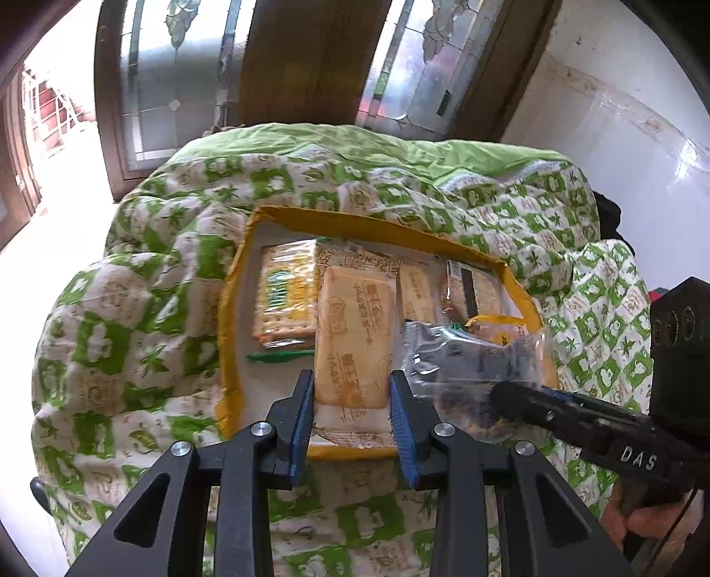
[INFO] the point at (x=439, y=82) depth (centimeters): 68.3
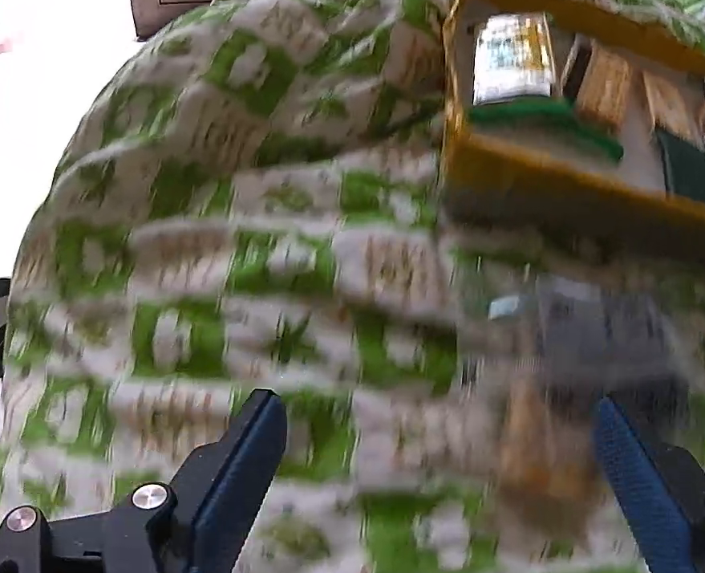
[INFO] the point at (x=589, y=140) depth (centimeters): 24.2
